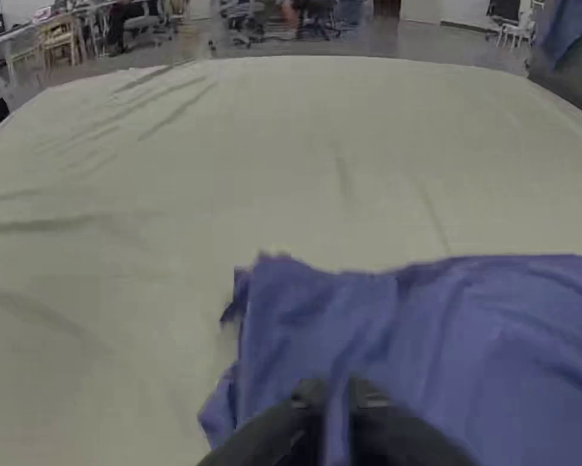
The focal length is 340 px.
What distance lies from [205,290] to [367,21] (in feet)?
20.475

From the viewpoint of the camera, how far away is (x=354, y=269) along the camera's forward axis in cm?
36.9

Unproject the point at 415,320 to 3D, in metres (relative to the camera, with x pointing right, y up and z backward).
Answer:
(0.118, -0.085, -0.307)

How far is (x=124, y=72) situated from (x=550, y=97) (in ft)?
4.933

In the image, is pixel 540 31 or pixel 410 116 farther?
pixel 540 31

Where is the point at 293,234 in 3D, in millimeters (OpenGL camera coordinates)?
(3, -1, -415)

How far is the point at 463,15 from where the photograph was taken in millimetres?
5696

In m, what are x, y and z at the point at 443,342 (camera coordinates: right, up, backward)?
(0.141, -0.104, -0.288)

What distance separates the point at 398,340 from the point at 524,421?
140 mm

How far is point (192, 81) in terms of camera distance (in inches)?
35.27

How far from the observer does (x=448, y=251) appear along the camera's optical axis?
383 millimetres

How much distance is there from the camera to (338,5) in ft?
15.780

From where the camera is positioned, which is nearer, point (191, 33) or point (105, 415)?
point (105, 415)

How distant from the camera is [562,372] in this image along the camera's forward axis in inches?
9.62

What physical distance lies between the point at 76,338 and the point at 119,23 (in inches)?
188.24

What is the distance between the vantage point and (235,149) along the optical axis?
577 mm

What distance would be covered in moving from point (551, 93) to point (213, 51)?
11.206ft

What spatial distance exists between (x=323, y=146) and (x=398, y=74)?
22.57 inches

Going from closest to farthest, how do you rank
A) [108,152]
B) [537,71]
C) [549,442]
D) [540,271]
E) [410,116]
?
[549,442] < [540,271] < [108,152] < [410,116] < [537,71]

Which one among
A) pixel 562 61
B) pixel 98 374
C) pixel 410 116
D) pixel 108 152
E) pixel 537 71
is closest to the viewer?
pixel 98 374

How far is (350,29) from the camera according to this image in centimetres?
455.7

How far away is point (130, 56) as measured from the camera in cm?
361.4

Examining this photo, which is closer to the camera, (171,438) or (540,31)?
(171,438)
